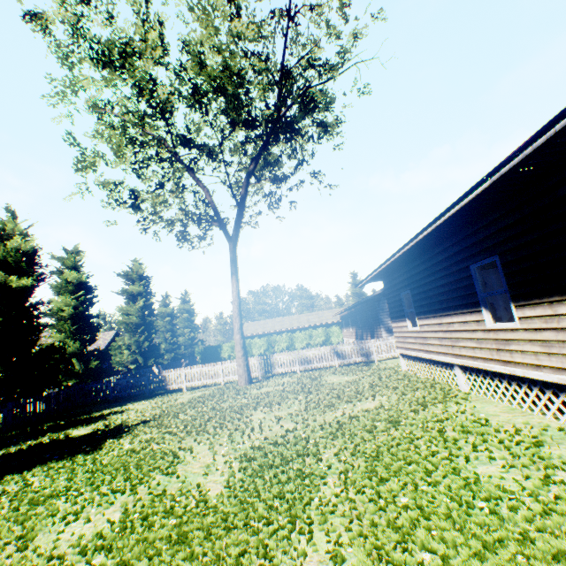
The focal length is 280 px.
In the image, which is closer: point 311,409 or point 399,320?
point 311,409

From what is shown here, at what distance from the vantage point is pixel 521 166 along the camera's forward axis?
4.02m

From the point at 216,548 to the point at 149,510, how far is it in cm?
172

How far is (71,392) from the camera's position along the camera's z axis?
17.4 meters

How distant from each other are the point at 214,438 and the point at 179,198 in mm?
13310

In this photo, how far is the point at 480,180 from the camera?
4.52m

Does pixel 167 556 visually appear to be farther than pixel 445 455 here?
No

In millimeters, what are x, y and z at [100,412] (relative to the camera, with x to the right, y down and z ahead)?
(-9332, 6620, 14461)

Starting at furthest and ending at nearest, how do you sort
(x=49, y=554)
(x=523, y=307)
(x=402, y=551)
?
(x=523, y=307)
(x=49, y=554)
(x=402, y=551)

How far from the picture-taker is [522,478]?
12.9 feet

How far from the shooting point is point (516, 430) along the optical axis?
523cm

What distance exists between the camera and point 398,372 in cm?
1299

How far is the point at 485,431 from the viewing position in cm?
543

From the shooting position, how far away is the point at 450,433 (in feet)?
18.7

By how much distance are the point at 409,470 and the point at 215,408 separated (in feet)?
28.1

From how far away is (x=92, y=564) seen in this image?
11.4 ft

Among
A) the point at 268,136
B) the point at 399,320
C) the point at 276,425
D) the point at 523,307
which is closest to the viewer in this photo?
the point at 523,307

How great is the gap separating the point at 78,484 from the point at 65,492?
0.29 metres

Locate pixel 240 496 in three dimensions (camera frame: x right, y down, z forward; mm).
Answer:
(-700, 3485, 4617)

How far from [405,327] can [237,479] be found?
9459 mm

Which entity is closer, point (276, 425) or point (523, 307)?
point (523, 307)

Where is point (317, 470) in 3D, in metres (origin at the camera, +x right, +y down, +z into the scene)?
(0.62, 3.32, 5.00)

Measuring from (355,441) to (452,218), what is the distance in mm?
5134
